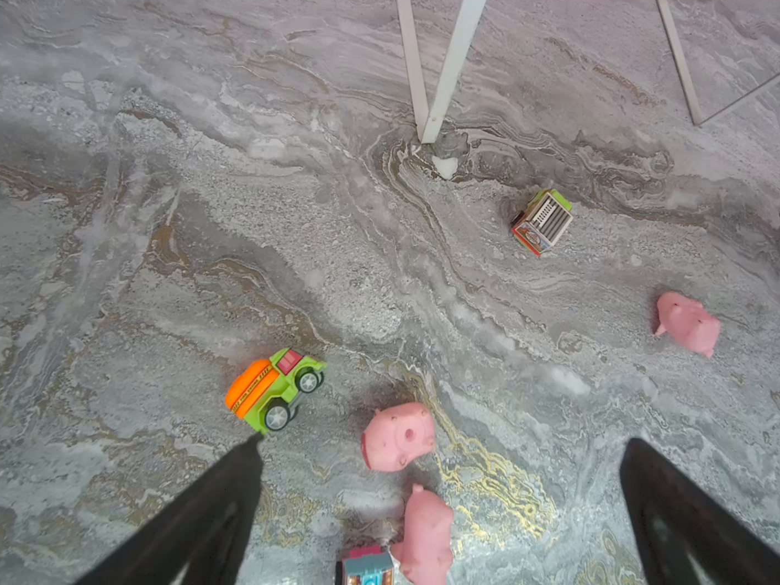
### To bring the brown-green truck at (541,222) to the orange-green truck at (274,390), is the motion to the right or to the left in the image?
left

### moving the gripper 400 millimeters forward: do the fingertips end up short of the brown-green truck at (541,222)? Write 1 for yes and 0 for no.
0

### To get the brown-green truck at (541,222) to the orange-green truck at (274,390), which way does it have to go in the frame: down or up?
down

